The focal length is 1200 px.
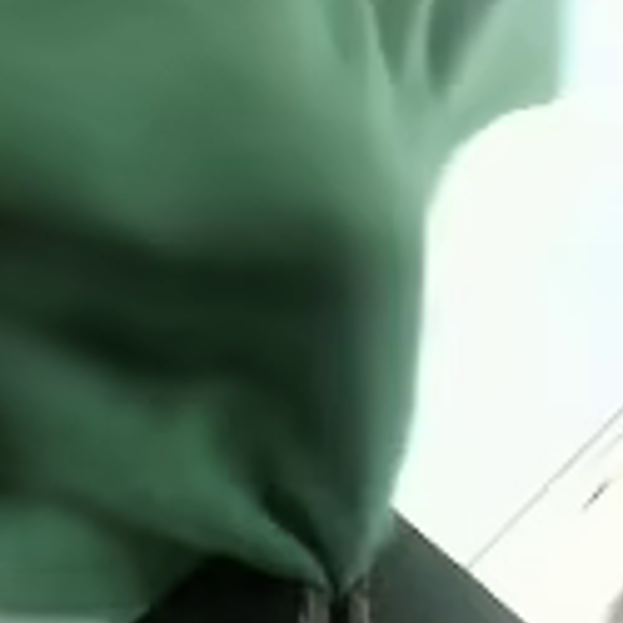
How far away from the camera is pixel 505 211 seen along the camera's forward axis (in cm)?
40.7

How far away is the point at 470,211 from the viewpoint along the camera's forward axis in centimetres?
39.1

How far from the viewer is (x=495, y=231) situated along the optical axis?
1.334ft

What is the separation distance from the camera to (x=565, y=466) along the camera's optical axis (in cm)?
51.1

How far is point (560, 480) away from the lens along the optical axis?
0.510m

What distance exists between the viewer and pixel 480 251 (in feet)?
1.326

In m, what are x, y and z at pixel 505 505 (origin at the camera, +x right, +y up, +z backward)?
(0.079, -0.079, -0.483)

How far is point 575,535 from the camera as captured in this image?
542 millimetres

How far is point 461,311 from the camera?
1.339 ft

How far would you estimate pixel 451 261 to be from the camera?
0.393m

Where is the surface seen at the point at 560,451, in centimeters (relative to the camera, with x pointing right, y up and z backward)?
(10.6, -5.9, -50.3)

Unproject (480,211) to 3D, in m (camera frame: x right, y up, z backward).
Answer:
(0.056, 0.033, -0.396)

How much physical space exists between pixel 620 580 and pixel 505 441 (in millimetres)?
185
